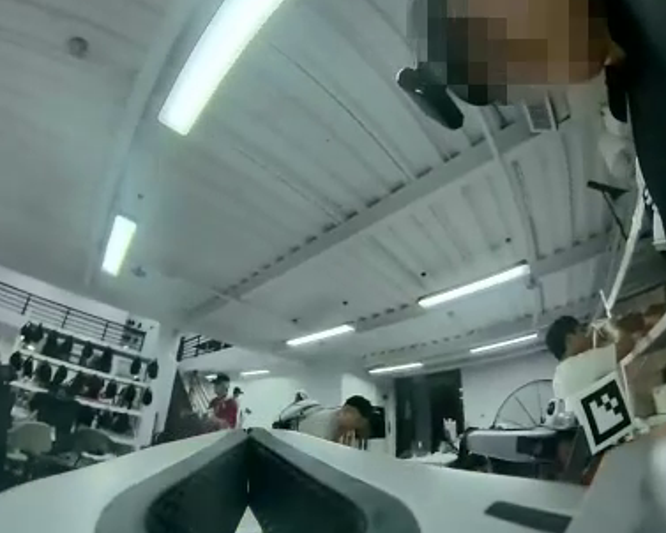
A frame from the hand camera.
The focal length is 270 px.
[INFO] depth of the point at 20,373: 1.55 m
[INFO] the point at 371,274 z-depth: 3.37 m
[INFO] the point at 285,315 observed depth: 4.17 m
